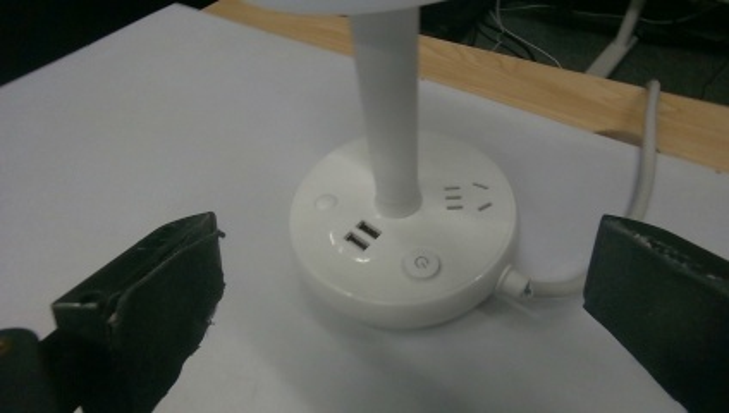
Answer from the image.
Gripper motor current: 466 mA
Work out how far the stem at pixel [387, 110] is from the camera's viewpoint. Tell me briefly.
=> Depth: 14.1 cm.
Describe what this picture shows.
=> A white lamp with a round base containing sockets and a button stands on a white surface between two dark gripper fingers.
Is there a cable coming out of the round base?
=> Yes, a white cable comes out of its right side.
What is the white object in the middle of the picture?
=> A desk lamp
Can you tell me which is farther away, the spot at [647, 248] or the spot at [451, 289]? Tell me briefly.
=> the spot at [451, 289]
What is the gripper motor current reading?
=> The gripper motor current is 466 mA.
I want to know how far the stem at pixel [387, 110] is from the power button at pixel [420, 264]. Tell me briefly.
=> Around 6.8 cm.
What's the camera's distance to the power button at pixel [420, 264]? Tell me briefly.
=> 16.6 cm.
